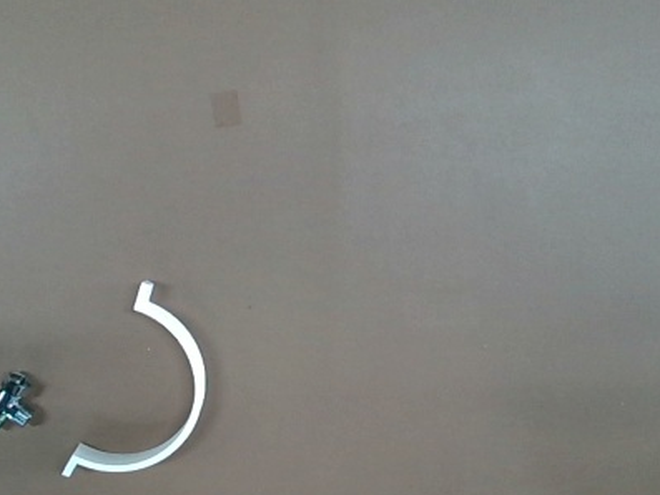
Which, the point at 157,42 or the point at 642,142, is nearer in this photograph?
the point at 157,42

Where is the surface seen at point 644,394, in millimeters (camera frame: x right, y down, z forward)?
(287, 137, 615)

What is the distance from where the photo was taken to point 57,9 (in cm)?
54.4

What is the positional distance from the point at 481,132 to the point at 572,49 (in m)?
0.10

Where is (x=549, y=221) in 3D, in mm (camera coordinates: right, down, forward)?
(191, -21, 597)

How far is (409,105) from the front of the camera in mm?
579

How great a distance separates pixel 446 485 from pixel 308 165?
32.4cm

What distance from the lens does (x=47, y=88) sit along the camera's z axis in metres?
0.55

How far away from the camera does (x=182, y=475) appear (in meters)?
0.58

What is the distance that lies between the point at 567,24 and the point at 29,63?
0.46m

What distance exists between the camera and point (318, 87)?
570mm

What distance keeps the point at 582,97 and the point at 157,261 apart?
1.297ft

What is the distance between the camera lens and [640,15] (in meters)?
0.59

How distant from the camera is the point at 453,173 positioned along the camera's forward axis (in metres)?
0.59

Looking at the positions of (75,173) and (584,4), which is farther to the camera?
(584,4)

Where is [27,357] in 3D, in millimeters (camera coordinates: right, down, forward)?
(-277, 100, 556)

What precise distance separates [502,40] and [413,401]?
323 mm

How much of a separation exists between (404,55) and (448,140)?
0.265ft

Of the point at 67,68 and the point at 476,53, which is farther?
the point at 476,53

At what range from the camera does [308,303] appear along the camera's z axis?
0.58 meters

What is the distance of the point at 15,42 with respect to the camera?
0.54 metres
